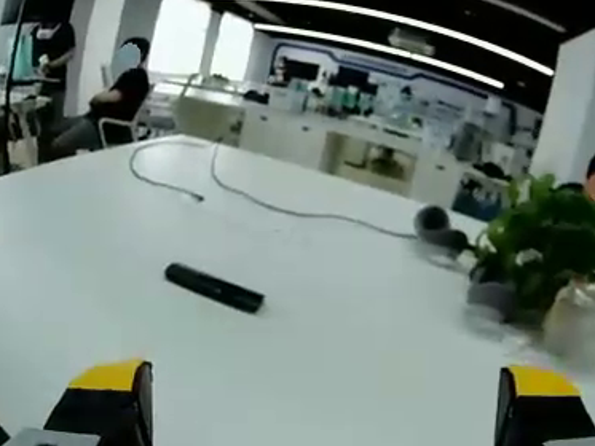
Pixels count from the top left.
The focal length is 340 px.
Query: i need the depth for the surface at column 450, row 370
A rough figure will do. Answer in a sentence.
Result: From the lens, the surface at column 450, row 370 is about 39 centimetres away.
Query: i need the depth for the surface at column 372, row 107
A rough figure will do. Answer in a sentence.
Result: From the lens, the surface at column 372, row 107 is about 466 centimetres away.
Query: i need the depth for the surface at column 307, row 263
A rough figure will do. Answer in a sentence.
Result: From the lens, the surface at column 307, row 263 is about 60 centimetres away.
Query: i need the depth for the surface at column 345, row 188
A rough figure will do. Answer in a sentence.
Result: From the lens, the surface at column 345, row 188 is about 109 centimetres away.
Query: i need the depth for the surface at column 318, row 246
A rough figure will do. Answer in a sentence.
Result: From the lens, the surface at column 318, row 246 is about 67 centimetres away.
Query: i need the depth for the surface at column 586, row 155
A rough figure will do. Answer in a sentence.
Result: From the lens, the surface at column 586, row 155 is about 202 centimetres away.
